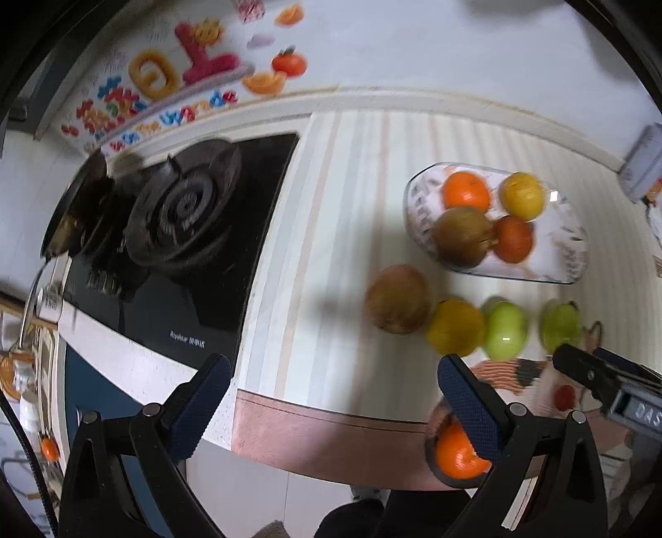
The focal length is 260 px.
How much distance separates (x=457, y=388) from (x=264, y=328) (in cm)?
24.2

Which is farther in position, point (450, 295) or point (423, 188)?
point (423, 188)

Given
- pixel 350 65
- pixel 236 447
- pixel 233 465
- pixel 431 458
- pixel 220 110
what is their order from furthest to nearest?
pixel 233 465, pixel 220 110, pixel 350 65, pixel 236 447, pixel 431 458

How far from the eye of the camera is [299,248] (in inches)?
12.36

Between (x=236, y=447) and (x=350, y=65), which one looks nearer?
(x=236, y=447)

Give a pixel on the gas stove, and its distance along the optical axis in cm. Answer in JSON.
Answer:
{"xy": [182, 215], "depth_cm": 35.5}

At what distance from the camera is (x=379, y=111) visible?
1.231 ft

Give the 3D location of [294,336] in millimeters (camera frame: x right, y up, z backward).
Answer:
(-44, -62, -280)

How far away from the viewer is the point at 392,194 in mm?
315

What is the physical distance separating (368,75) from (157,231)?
44.1 cm

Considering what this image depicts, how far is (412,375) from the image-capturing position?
24.4cm

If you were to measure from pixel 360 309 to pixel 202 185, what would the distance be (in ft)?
1.040

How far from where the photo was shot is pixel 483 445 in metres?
0.061

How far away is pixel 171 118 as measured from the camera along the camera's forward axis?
0.411 m

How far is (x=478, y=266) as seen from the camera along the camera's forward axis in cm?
25.3

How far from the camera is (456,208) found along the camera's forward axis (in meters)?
0.222

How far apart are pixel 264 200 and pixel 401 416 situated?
332 mm

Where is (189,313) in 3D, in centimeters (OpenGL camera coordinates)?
(-19.9, -4.4, -31.1)
